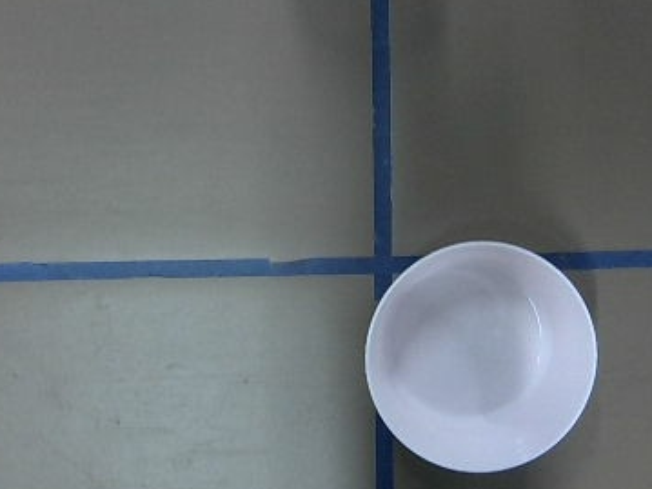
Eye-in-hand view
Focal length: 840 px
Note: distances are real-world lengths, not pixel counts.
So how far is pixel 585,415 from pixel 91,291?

11.4 in

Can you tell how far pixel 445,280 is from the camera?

18.4 in

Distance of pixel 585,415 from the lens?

18.9 in

